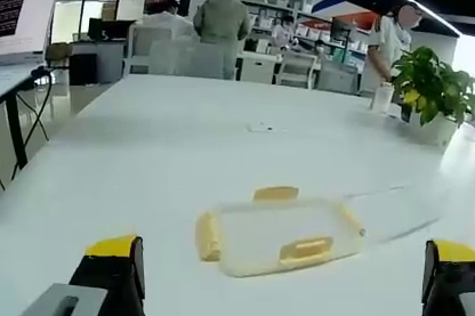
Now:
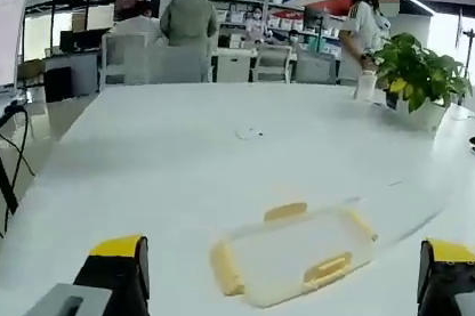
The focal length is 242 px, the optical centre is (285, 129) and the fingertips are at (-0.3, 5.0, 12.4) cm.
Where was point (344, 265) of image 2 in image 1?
[324, 249]
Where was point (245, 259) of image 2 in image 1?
[228, 232]
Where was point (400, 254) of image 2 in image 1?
[387, 253]
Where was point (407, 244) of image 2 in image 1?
[396, 244]
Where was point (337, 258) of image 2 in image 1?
[316, 240]
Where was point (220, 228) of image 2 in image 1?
[211, 202]
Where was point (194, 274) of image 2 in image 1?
[177, 237]
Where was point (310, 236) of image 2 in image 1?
[297, 221]
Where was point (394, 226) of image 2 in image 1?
[386, 226]
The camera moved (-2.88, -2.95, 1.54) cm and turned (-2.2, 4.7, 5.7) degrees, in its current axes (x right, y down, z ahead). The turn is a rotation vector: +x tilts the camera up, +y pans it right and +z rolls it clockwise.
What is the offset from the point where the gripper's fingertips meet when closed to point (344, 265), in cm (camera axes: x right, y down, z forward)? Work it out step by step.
Match in image 1: (324, 249)
Lens distortion: too large to triangulate
Estimated depth: about 22.4 cm
Right of the camera: about 6.3 cm
Down from the camera: about 14.5 cm
From the fingertips = (right, down, depth) - fingertips = (6.3, 14.5, 22.4) - (-0.3, 5.0, 12.4) = (6.6, 9.5, 10.0) cm
Between the fingers? no
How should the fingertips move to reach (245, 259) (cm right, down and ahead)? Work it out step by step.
Match in image 1: (228, 232)
Lens distortion: too large to triangulate
Estimated depth: about 24.1 cm
Right of the camera: about -4.4 cm
Down from the camera: about 14.6 cm
From the fingertips = (right, down, depth) - fingertips = (-4.4, 14.6, 24.1) - (-0.3, 5.0, 12.4) = (-4.1, 9.6, 11.7) cm
Between the fingers? no
